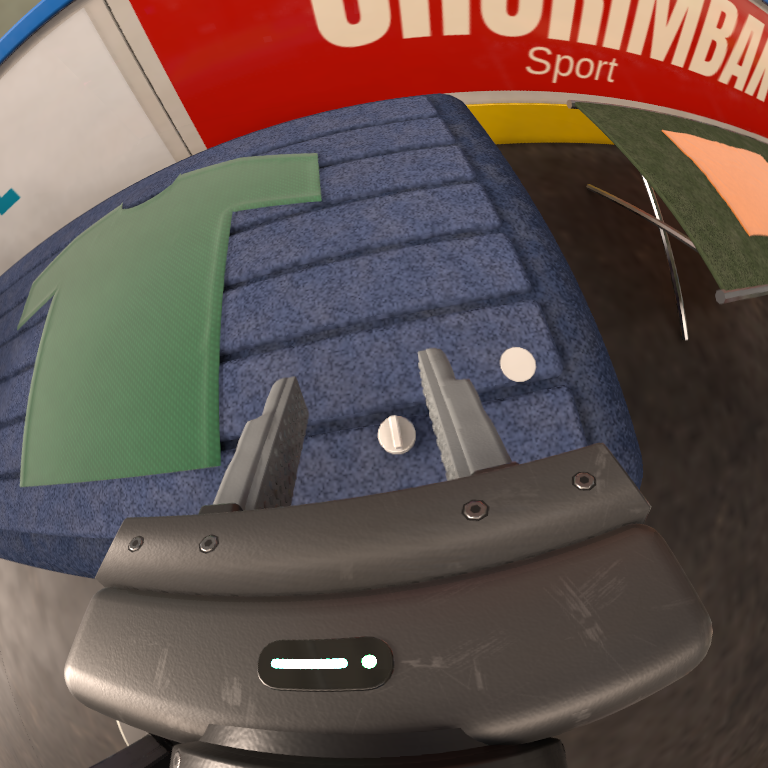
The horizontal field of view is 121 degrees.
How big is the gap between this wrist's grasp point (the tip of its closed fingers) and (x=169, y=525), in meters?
0.10

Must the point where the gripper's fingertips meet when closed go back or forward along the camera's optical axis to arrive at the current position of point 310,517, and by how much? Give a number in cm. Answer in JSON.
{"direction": "back", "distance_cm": 8.9}

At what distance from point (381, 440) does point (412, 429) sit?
0.103 ft

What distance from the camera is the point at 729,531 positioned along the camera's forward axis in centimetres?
57.0

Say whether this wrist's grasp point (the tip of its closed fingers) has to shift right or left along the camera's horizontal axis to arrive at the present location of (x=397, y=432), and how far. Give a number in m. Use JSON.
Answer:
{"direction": "right", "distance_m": 0.022}

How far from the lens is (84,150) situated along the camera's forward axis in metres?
0.71

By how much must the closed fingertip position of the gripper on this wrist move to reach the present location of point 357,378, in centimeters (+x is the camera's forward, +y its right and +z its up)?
(22.9, -1.8, 0.6)

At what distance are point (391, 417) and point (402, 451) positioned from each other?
0.04m

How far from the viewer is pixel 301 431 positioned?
5.55 inches

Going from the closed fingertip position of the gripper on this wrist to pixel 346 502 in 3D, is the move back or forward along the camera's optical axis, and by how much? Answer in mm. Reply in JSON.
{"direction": "back", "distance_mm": 87}

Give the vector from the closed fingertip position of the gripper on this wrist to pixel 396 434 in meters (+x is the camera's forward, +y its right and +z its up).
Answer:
(0.176, 0.021, -0.046)

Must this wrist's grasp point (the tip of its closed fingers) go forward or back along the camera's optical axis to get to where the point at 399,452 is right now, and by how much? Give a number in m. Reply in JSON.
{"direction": "forward", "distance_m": 0.186}

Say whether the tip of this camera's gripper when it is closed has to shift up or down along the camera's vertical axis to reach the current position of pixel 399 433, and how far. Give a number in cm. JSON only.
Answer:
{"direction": "down", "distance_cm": 4.5}

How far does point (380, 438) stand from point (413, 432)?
3.2cm

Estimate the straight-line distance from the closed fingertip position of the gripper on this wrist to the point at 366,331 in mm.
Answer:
256

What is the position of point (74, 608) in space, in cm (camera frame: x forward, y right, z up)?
(67.5, -96.4, -69.9)

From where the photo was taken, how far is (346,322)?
1.351 ft

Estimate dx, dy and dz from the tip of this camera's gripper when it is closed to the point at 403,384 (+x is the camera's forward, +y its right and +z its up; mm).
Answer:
(221, 30, -1)

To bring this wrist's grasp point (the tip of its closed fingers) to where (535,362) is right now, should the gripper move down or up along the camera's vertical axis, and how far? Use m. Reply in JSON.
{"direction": "up", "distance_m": 0.023}

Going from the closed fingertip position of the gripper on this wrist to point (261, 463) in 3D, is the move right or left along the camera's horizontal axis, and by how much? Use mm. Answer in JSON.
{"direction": "left", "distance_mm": 26}
